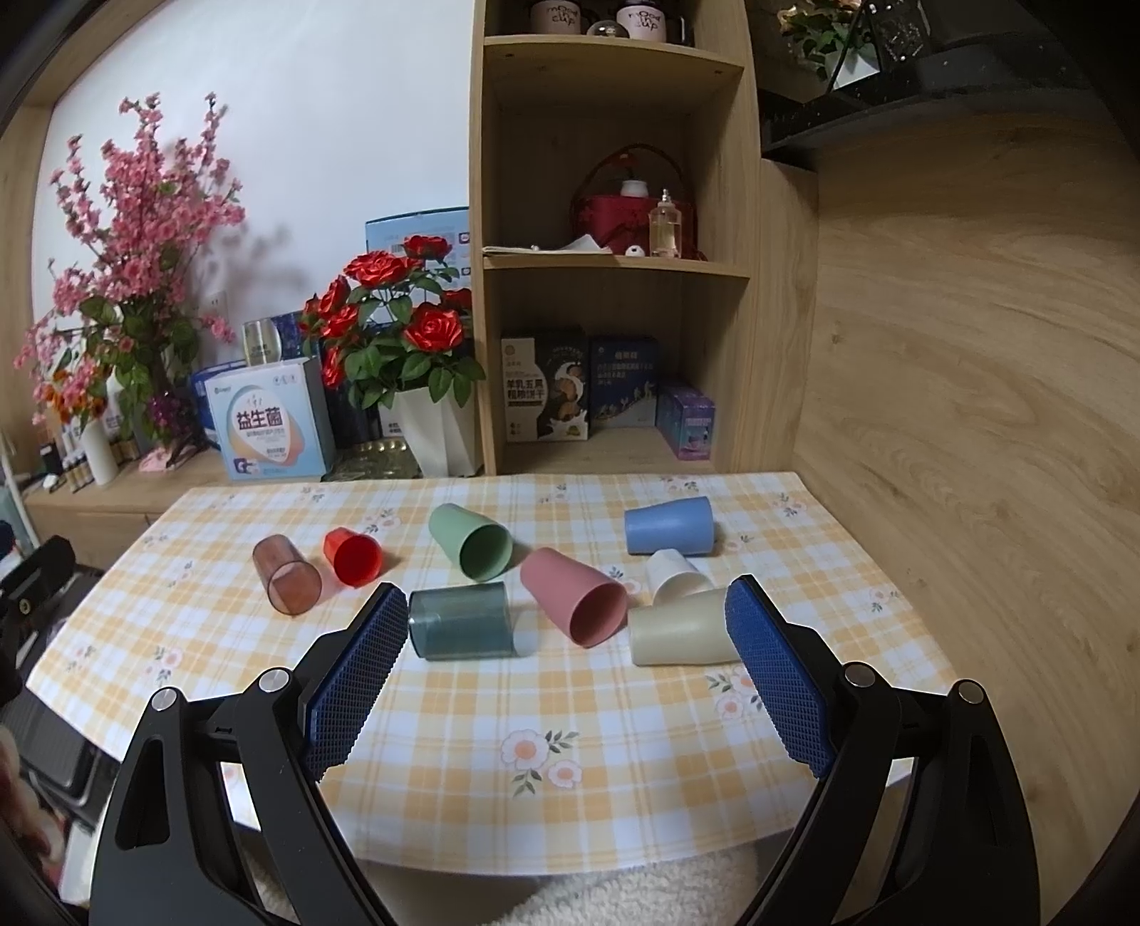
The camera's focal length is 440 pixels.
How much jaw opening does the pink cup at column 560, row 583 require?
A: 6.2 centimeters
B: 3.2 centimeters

A

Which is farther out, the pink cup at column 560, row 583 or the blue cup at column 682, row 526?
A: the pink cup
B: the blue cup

B

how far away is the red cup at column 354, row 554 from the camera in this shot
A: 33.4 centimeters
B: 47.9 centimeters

B

